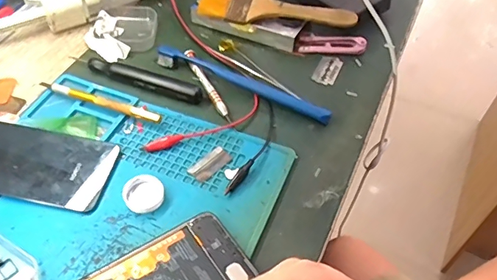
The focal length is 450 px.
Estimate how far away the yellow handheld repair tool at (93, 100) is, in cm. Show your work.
Opposite edges: (40, 84), (161, 119)
Actual size parallel to the image plane ≈ 12.0 cm
Apparent size = √((161 − 40)² + (119 − 84)²) = 126 px
Depth = focal length × actual size / apparent size = 450 × 12.0 / 126 = 42.9 cm
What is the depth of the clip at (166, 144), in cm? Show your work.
Opposite edges: (142, 149), (184, 137)
Actual size parallel to the image plane ≈ 3.8 cm
Apparent size = √((184 − 142)² + (149 − 137)²) = 44 px
Depth = focal length × actual size / apparent size = 450 × 3.8 / 44 = 38.9 cm
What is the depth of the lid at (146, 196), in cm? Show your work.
Opposite edges: (121, 194), (165, 194)
Actual size parallel to the image plane ≈ 3.5 cm
Apparent size = 165 − 121 = 44 px
Depth = focal length × actual size / apparent size = 450 × 3.5 / 44 = 35.8 cm
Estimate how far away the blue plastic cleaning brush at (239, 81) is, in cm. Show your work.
Opposite edges: (158, 47), (330, 118)
Actual size parallel to the image plane ≈ 18.3 cm
Apparent size = √((330 − 158)² + (118 − 47)²) = 186 px
Depth = focal length × actual size / apparent size = 450 × 18.3 / 186 = 44.3 cm
